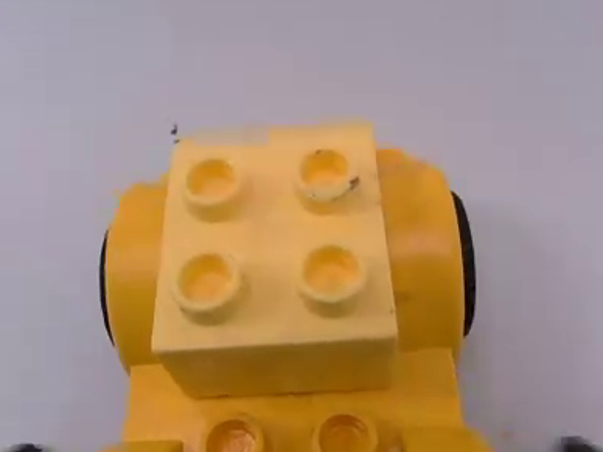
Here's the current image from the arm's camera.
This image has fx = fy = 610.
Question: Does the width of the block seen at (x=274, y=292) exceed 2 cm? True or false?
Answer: True.

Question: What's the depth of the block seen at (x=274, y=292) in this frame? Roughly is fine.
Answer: 8 cm.

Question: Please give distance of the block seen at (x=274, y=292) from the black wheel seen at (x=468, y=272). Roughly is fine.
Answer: 4 cm.

